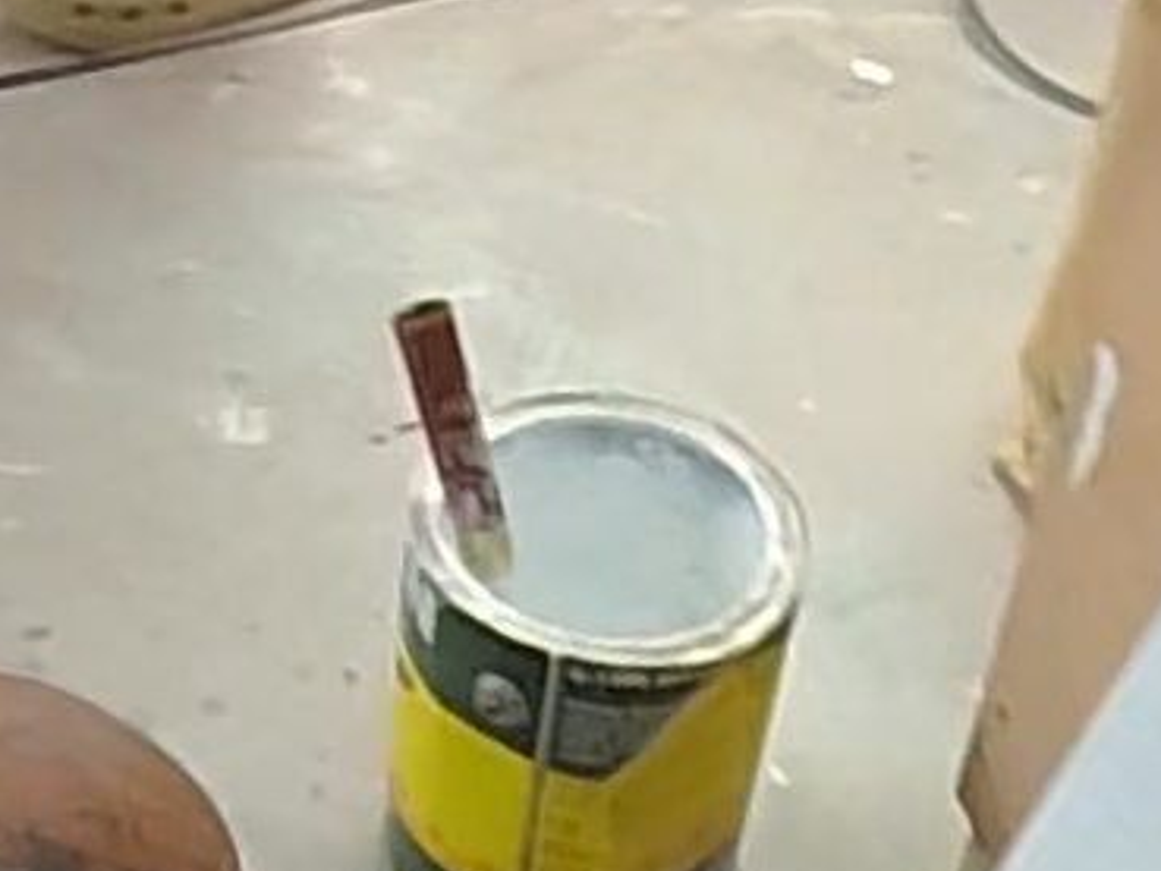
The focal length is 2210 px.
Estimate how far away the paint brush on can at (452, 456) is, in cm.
88.9
